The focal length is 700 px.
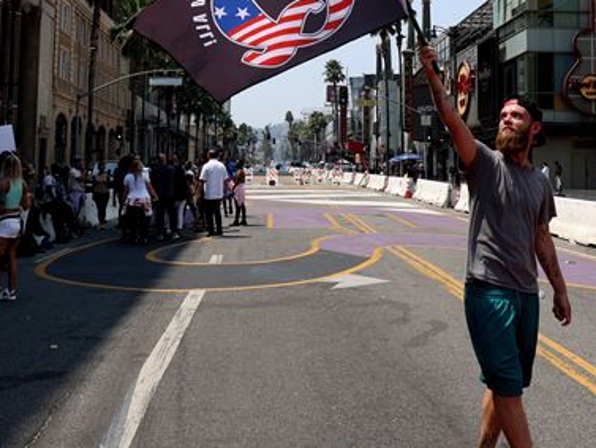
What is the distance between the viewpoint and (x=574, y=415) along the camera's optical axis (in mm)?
4870

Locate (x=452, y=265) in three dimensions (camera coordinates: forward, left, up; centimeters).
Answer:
(1229, -278, -73)

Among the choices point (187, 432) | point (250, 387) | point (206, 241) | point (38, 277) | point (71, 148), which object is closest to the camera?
point (187, 432)

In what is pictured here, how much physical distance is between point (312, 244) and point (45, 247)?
570 centimetres

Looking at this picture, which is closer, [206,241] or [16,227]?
[16,227]

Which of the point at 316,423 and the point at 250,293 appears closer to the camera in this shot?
the point at 316,423

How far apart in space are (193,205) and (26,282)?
26.7ft

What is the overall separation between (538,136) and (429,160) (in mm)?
67605

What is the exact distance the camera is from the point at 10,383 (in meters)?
5.98

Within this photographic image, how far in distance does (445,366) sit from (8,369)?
12.4ft

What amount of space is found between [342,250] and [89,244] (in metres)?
5.97

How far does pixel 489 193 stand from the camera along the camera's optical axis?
3.60 m

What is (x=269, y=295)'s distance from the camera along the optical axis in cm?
976

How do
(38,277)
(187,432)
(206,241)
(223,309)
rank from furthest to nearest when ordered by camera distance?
(206,241) → (38,277) → (223,309) → (187,432)

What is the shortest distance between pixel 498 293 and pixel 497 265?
144 mm

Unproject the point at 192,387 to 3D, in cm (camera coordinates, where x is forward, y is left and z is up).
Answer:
(572, 82, -128)

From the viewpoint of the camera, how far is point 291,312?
28.1 feet

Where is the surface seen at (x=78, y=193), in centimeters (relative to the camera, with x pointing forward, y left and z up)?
(1923, 579, 83)

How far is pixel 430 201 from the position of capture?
3353cm

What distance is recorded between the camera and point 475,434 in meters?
4.59

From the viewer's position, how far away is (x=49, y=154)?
1950 inches

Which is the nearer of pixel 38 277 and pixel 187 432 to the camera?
pixel 187 432

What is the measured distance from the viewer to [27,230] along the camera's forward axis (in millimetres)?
14634
